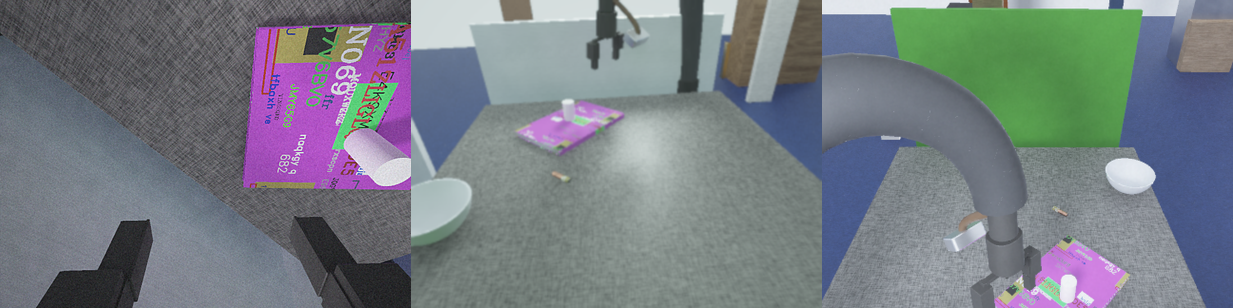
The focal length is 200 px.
Less than 27 cm between the lens and the point at [158, 11]?
A. No
B. Yes
B
Does the point at [293, 153] lie beyond 10 cm of the camera?
A. No
B. Yes
B
How far back from the lens is the book seen at [325, 103]?
A. 8.7 cm
B. 18.8 cm
B
